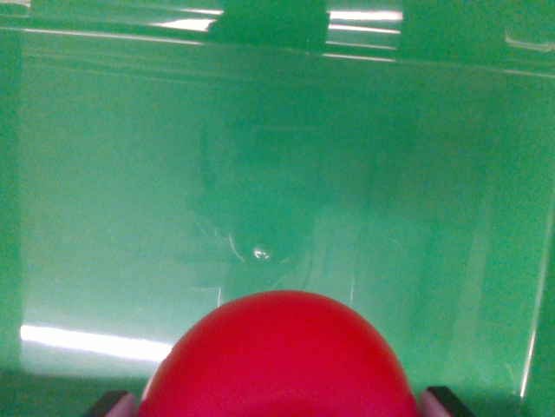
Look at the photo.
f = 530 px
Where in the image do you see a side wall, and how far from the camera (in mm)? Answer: (541, 261), 320 mm
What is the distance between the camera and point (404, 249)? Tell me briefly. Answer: The depth of point (404, 249) is 315 mm.
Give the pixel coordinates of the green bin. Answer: (112, 175)
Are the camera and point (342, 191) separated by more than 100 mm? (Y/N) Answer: Y
